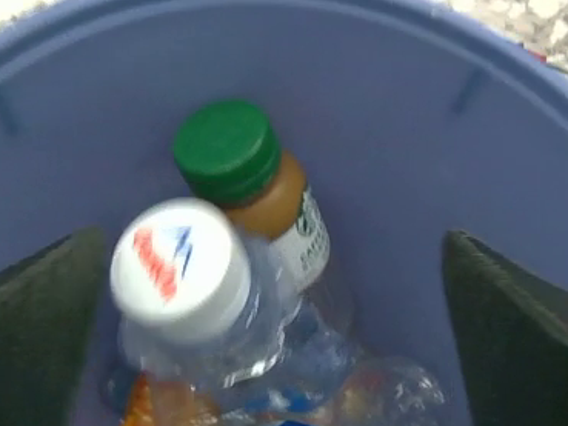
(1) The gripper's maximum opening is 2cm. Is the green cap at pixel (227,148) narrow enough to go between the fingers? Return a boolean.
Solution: False
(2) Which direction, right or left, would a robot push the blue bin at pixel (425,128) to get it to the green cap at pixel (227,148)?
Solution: Left
